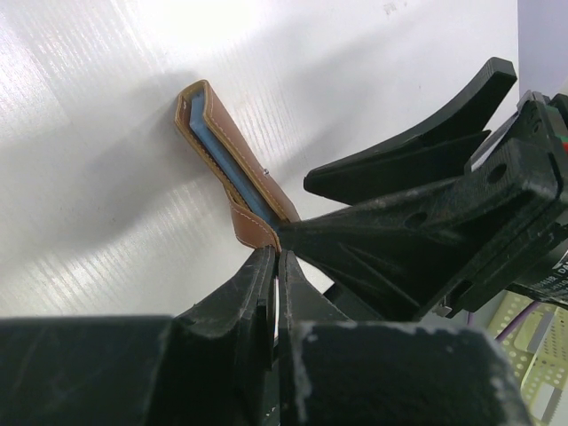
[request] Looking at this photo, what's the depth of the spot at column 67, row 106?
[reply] Approximately 18.1cm.
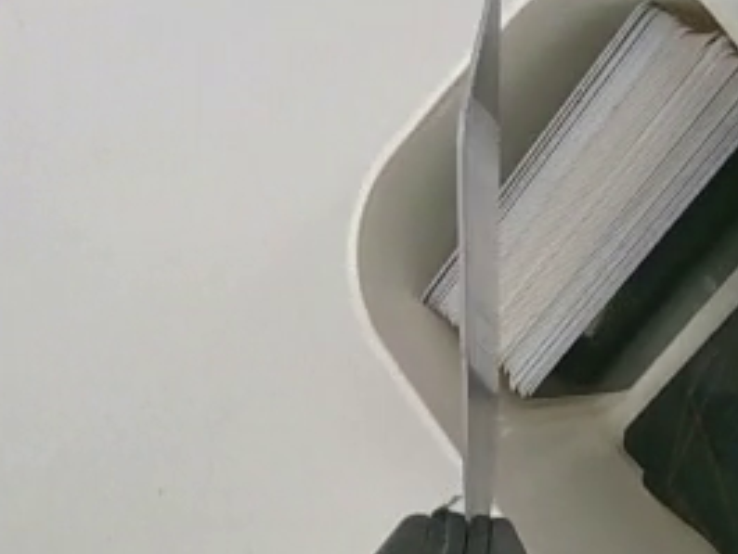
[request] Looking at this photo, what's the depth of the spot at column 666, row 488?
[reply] Approximately 27.2cm.
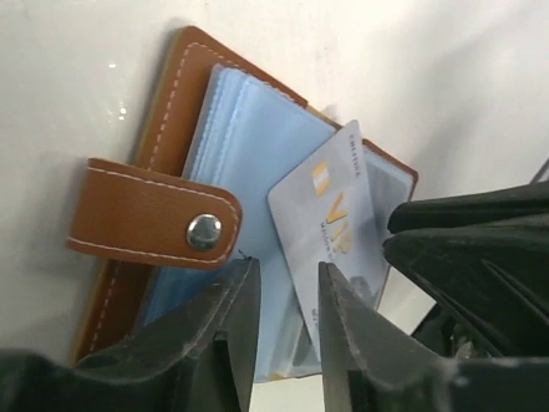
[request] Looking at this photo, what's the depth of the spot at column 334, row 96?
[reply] Approximately 18.4cm.
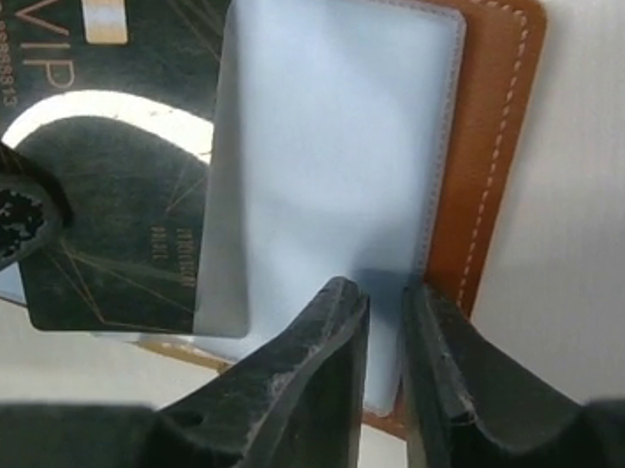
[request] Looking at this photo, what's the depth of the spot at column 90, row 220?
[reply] Approximately 17.3cm.
